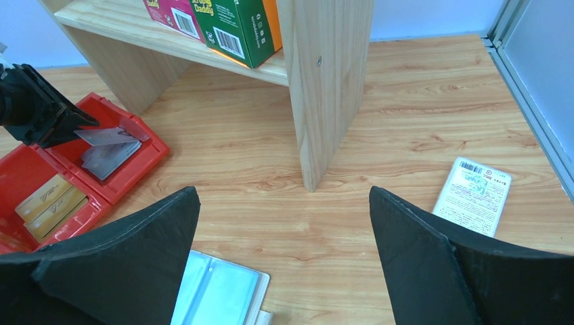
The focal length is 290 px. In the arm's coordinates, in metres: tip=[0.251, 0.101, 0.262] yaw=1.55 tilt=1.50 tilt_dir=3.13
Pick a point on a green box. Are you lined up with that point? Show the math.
Green box: at (237, 22)
Going straight down, the gripper lands at: (308, 295)
Gap right in the picture ≈ -0.029 m
Gap up in the picture ≈ 0.153 m
Picture right, in the arm's axes = (cos(yaw), sin(yaw)) = (cos(1.55), sin(1.55)) = (0.021, 1.000)
Picture up, in the arm's axes = (-sin(yaw), cos(yaw)) = (-1.000, 0.021)
Move = gap right × picture right + gap up × picture up = -0.029 × (0.021, 1.000) + 0.153 × (-1.000, 0.021) = (-0.154, -0.026) m
New position = tip + move = (0.251, 0.101) + (-0.154, -0.026) = (0.097, 0.075) m
Distance to move = √((-0.154)² + (-0.026)²) = 0.156 m
Lined up (within 0.02 m)? 0.156 ≥ 0.02, so no
